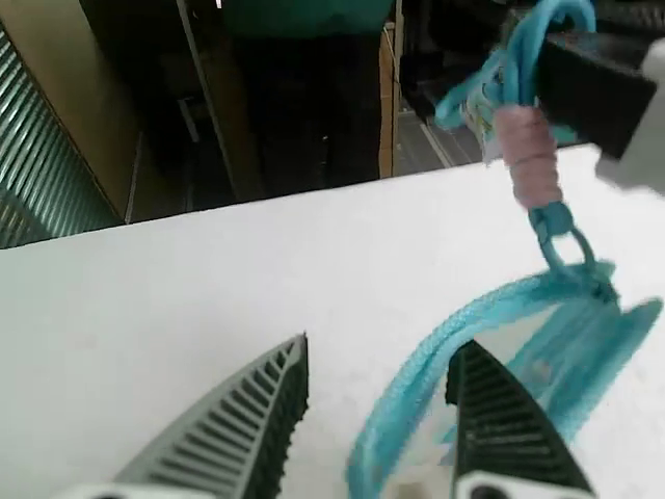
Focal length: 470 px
Compare the depth of pixel (238, 389) and pixel (137, 178); which is closer to the camera?
Options: pixel (238, 389) | pixel (137, 178)
pixel (238, 389)
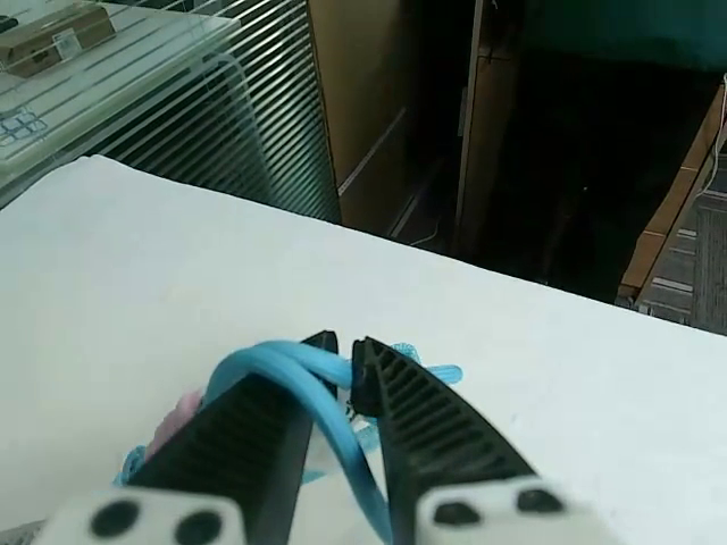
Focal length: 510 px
Compare the depth of the blue strap at (285, 366) and pixel (227, 234); which is closer to the camera?
Options: the blue strap at (285, 366) | pixel (227, 234)
the blue strap at (285, 366)
